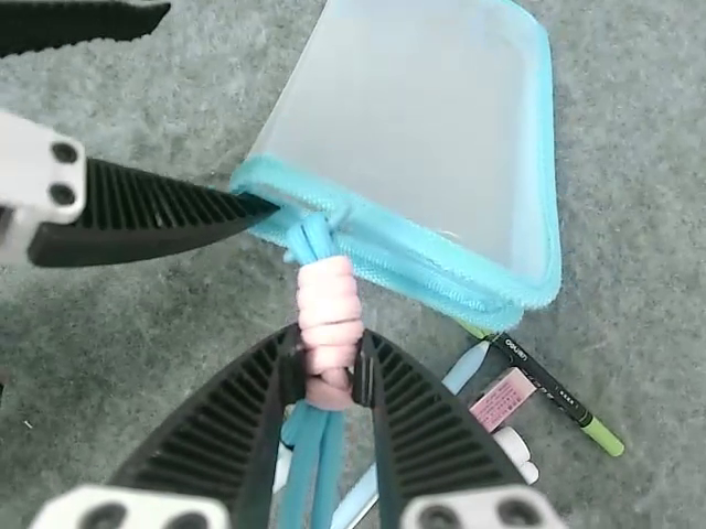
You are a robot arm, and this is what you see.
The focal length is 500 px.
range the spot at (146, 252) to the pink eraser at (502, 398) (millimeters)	205
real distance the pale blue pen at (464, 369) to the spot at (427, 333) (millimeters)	29
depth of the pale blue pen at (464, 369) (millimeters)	280
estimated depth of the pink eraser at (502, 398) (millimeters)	271
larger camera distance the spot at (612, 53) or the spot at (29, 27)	spot at (612, 53)
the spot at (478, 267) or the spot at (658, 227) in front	spot at (478, 267)
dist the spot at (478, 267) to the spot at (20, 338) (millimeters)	254
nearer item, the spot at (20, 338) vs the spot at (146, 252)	spot at (146, 252)
